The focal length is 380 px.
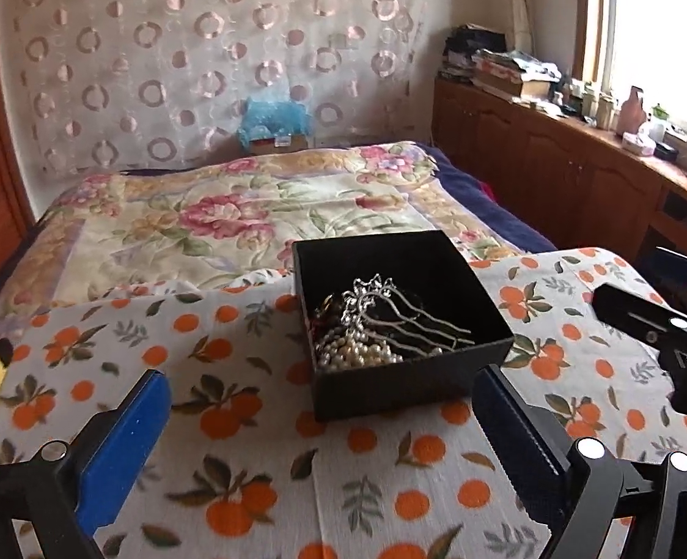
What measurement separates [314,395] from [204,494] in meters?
0.09

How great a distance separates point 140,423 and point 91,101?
6.910 ft

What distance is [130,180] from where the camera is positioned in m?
1.16

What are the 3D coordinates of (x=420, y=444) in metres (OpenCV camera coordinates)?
(0.050, 0.106, 0.222)

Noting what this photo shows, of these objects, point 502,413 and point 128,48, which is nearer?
point 502,413

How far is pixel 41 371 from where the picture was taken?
23.4 cm

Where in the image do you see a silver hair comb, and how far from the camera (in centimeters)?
[401,313], 28.3 centimeters

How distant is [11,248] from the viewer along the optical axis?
32.29 inches

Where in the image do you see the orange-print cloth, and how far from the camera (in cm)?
(323,509), 18.7 cm

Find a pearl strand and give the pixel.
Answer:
(359, 353)

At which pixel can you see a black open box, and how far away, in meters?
(445, 369), 0.218 meters

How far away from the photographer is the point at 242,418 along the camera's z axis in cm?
23.0

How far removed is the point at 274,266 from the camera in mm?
834

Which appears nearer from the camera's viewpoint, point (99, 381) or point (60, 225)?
point (99, 381)

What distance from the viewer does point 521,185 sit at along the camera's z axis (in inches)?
62.72

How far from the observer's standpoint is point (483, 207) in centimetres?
112.4

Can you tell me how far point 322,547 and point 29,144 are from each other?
231.8 cm

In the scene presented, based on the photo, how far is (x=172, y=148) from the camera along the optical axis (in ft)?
5.91

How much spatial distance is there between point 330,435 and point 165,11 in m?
2.01

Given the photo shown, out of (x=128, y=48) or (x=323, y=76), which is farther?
(x=323, y=76)

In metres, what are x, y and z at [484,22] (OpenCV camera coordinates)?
(0.905, -1.575, 1.821)

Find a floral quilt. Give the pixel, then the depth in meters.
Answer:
(249, 203), 1.092 meters

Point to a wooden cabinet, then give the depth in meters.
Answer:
(597, 167), 1.146 meters
